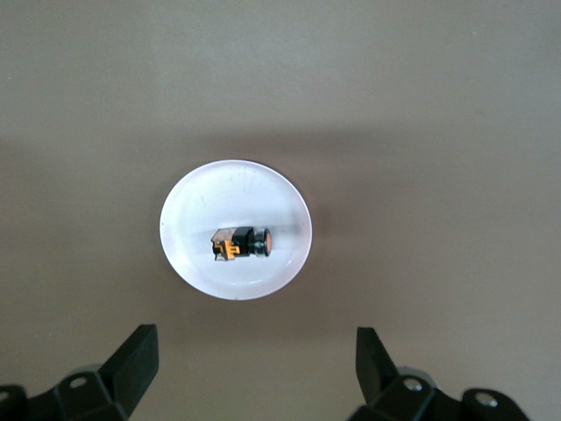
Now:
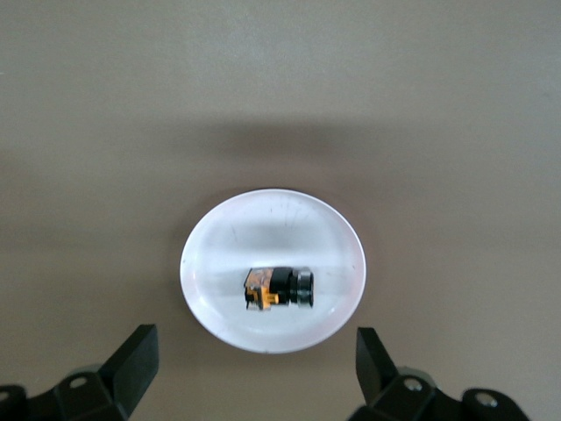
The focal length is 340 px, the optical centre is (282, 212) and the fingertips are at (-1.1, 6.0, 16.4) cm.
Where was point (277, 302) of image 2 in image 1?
[238, 252]
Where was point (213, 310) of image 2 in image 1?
[190, 265]
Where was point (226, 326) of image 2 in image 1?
[202, 279]
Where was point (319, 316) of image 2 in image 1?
[278, 267]
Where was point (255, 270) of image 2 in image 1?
[222, 230]
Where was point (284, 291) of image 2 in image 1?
[243, 243]
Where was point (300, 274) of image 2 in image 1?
[256, 230]
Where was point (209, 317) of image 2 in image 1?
[188, 272]
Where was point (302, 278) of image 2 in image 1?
[258, 233]
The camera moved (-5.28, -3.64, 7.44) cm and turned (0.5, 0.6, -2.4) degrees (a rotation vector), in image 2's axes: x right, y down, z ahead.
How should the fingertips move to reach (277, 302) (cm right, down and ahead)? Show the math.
Match in image 1: (238, 252)
Lens distortion: small
Without the rotation = (238, 252) rotated by (-0.5, -0.6, 2.4) degrees = (233, 253)
Parallax in y = 253 - 302 = -49 px
Pixels from centre = 253 - 212 = 41 px
Depth = (focal length × move down - pixels from centre × move ahead) / parallax = (340 × (-3.64) - 41 × 7.44) / (-49) = (-1237.6 - 305.04) / (-49) = -1542.64 / (-49) = 31.5 cm
Right of the camera = (x - centre x) × depth / focal length = (277 - 282) × 31.5 / 340 = -0.5 cm
Down from the camera = (y - centre y) × depth / focal length = (302 - 212) × 31.5 / 340 = 8.3 cm
Offset = (right, down, depth) - fingertips = (-0.5, 8.3, 31.5) - (-1.1, 6.0, 16.4) = (0.6, 2.3, 15.1) cm
Would closing now pinch that exact spot? no
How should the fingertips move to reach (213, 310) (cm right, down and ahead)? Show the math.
Match in image 1: (190, 265)
Lens distortion: small
Without the rotation = (190, 265) rotated by (-0.5, -0.6, 2.4) degrees = (184, 264)
Parallax in y = 264 - 310 = -46 px
Pixels from centre = 264 - 212 = 52 px
Depth = (focal length × move down - pixels from centre × move ahead) / parallax = (340 × (-3.64) - 52 × 7.44) / (-46) = (-1237.6 - 386.88) / (-46) = -1624.48 / (-46) = 35.3 cm
Right of the camera = (x - centre x) × depth / focal length = (213 - 282) × 35.3 / 340 = -7.2 cm
Down from the camera = (y - centre y) × depth / focal length = (310 - 212) × 35.3 / 340 = 10.2 cm
Offset = (right, down, depth) - fingertips = (-7.2, 10.2, 35.3) - (-1.1, 6.0, 16.4) = (-6.1, 4.2, 18.9) cm
Would closing now pinch that exact spot? no
